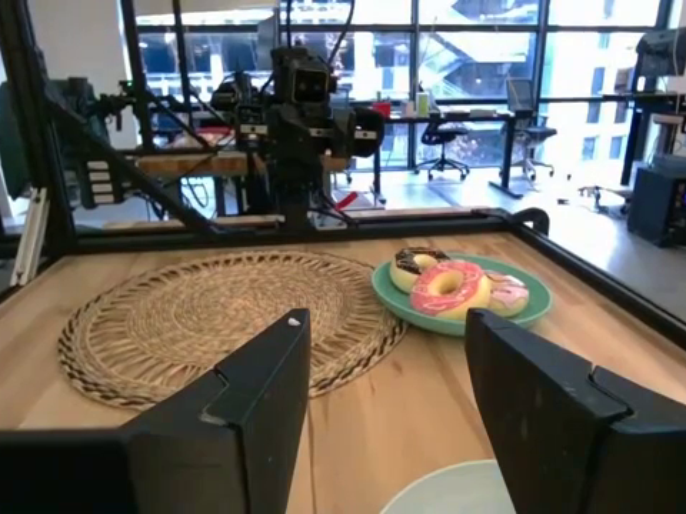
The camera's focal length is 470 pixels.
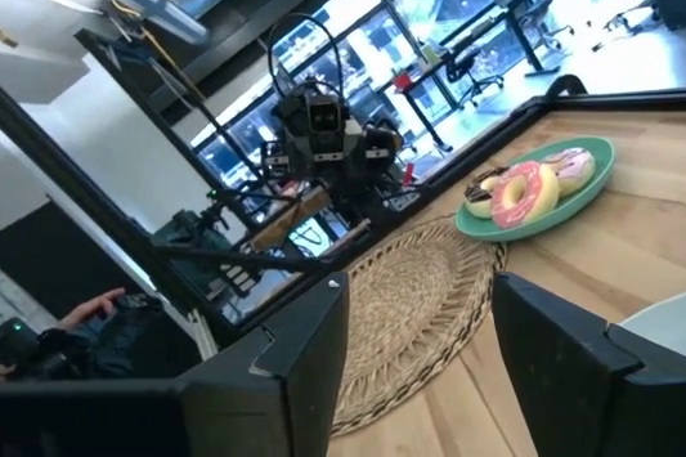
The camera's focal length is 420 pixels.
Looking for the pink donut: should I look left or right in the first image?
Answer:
right
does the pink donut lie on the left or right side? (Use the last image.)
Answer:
right
